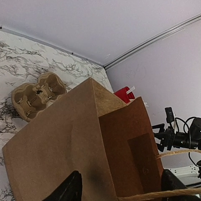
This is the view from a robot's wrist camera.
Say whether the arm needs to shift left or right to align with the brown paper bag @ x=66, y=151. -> Left.
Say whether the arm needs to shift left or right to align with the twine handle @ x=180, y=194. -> Right.
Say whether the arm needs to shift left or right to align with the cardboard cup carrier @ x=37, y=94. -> Left.
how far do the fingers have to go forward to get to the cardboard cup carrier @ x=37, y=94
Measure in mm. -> 276 mm.
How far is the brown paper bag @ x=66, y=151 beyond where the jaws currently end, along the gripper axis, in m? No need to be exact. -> 0.03 m.
